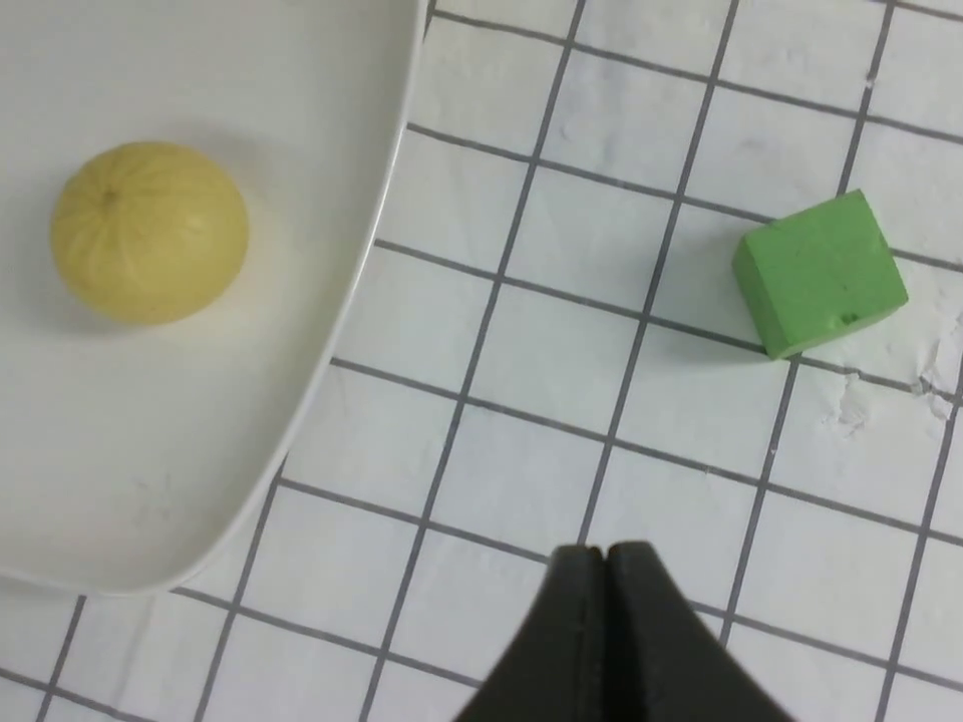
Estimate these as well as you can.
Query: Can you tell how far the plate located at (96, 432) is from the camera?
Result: The depth at the plate located at (96, 432) is 28.3 cm.
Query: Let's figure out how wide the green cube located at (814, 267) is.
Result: The physical width of the green cube located at (814, 267) comes out to 4.2 cm.
